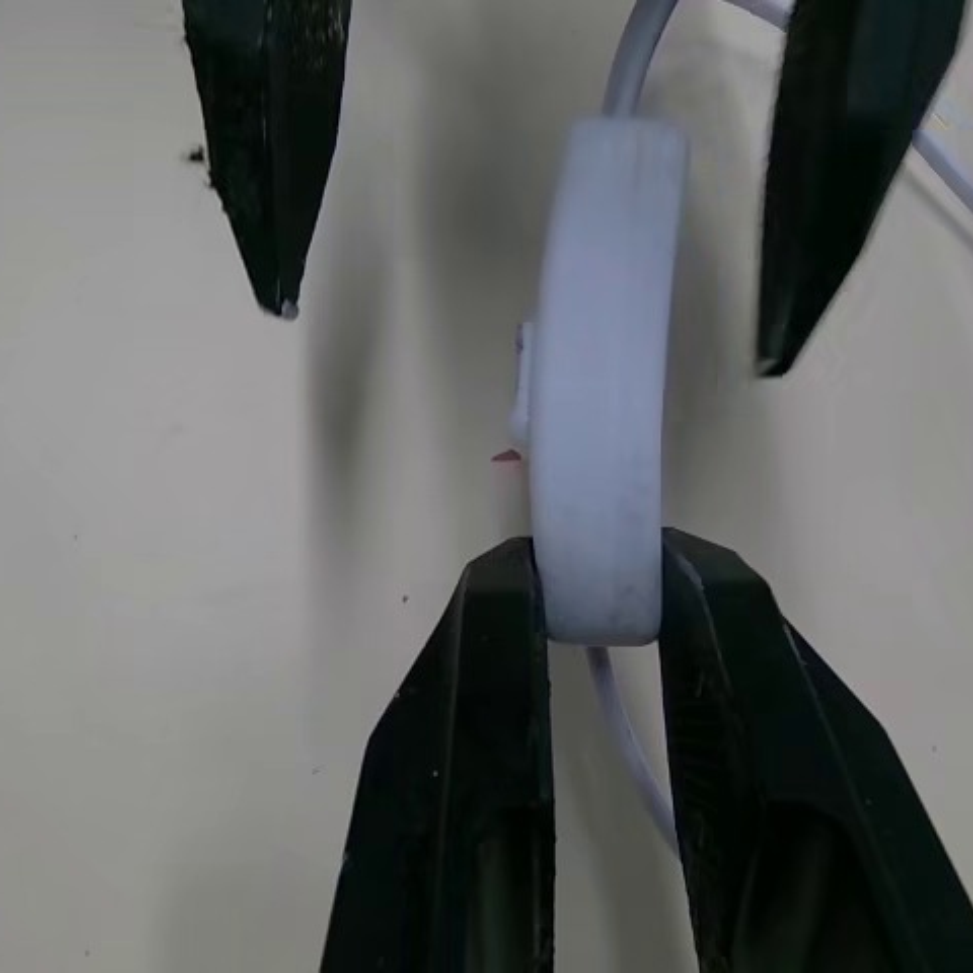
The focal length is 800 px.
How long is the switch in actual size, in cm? approximately 5 centimeters
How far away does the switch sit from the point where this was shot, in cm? approximately 8 centimeters
